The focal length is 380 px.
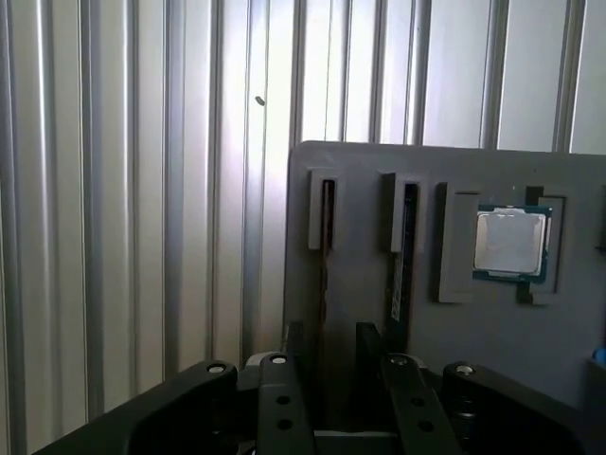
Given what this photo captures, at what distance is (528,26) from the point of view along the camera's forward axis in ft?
0.608

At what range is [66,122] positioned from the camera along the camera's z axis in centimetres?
18.1

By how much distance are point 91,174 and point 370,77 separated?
14.7 centimetres

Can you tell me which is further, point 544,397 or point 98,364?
point 98,364

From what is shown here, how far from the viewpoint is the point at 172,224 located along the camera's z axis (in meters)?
0.188

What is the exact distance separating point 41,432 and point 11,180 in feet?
0.435

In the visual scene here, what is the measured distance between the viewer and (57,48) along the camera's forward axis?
177 mm

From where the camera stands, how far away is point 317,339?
0.612 ft

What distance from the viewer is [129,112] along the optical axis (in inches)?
7.16

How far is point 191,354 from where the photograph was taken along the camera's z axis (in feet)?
0.642

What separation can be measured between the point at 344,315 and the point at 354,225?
0.148 feet

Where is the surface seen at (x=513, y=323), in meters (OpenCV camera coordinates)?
(0.109, 0.047, 0.192)

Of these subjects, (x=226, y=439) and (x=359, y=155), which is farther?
(x=359, y=155)

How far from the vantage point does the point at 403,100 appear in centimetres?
18.7

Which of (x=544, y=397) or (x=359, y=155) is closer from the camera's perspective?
(x=544, y=397)

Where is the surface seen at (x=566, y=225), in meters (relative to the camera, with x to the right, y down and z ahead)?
(0.127, -0.003, 0.178)

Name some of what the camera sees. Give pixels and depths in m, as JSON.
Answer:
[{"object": "processor chip", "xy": [511, 242], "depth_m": 0.179}, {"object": "gray tray", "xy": [379, 274], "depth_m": 0.185}]

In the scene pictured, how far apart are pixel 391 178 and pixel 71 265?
164 mm
